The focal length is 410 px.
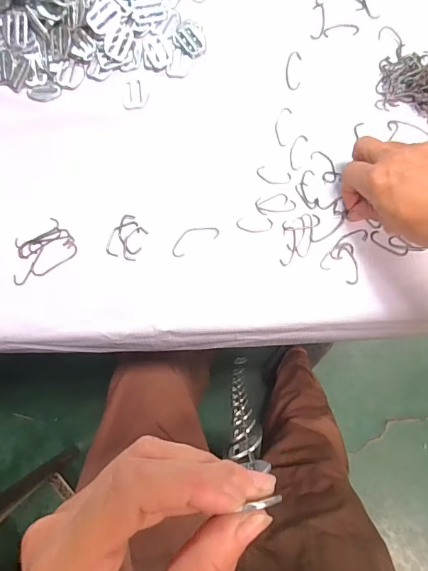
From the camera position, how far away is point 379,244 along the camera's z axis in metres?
0.362

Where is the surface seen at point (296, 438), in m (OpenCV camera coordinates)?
(0.139, 0.259, 0.697)

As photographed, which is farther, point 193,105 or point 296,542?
point 296,542

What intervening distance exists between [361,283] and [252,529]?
9.89 inches

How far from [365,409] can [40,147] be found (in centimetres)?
99.8

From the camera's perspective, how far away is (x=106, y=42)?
0.396 m

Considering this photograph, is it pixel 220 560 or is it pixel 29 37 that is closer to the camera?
pixel 220 560

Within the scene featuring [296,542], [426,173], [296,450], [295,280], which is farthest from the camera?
[296,450]

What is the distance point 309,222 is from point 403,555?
1.076m

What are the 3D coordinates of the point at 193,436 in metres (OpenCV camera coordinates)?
(-0.025, 0.183, 0.502)

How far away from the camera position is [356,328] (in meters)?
0.363

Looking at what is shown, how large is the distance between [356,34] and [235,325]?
296mm

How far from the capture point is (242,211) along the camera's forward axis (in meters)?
0.373

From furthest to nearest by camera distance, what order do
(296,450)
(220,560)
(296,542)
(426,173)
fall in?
(296,450) → (296,542) → (426,173) → (220,560)

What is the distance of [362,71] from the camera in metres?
0.384

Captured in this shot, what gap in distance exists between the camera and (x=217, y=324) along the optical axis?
1.198ft

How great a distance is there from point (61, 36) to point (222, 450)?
0.945 meters

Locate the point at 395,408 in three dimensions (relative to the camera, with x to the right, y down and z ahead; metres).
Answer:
(0.478, 0.325, 1.090)

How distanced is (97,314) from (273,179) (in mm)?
200

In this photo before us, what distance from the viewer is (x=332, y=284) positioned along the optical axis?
35.9 centimetres

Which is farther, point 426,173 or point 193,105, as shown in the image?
point 193,105

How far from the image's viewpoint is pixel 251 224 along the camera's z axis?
37.1 cm

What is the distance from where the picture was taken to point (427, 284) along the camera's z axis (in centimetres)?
35.4
